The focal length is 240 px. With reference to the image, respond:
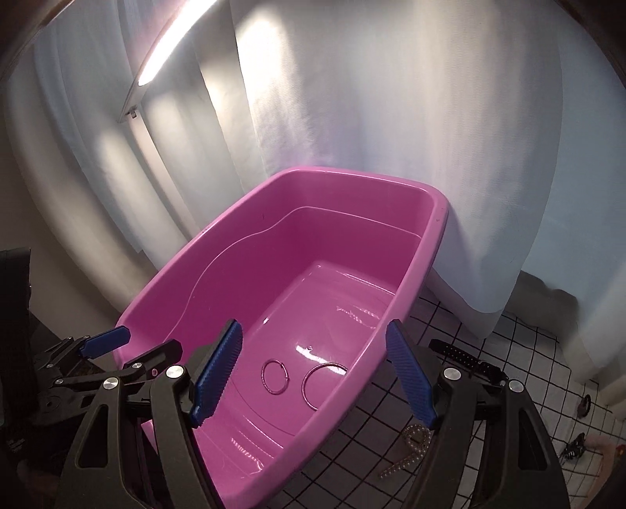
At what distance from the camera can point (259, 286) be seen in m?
0.375

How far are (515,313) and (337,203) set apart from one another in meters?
0.338

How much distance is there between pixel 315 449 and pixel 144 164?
0.512 m

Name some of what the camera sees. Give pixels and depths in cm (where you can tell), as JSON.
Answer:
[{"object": "gridded mat", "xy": [489, 352], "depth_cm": 26.5}, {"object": "chain", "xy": [415, 456]}]

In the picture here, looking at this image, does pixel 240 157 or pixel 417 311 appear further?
pixel 240 157

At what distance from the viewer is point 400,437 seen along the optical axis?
231 mm

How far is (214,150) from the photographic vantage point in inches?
17.50

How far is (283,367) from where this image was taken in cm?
32.8

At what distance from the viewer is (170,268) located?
253 mm

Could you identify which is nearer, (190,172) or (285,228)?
(285,228)

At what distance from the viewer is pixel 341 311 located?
377 millimetres

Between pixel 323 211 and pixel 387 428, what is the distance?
32.2 centimetres

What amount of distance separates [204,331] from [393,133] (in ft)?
1.228

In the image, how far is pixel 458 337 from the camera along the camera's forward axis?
0.978 feet

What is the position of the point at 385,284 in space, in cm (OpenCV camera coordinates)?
(11.6, 2.8, 38.1)

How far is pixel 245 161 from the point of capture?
412mm

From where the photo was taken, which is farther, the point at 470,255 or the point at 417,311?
the point at 417,311

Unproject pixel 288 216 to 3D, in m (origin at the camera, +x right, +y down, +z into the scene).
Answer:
(-0.040, -0.080, 0.378)
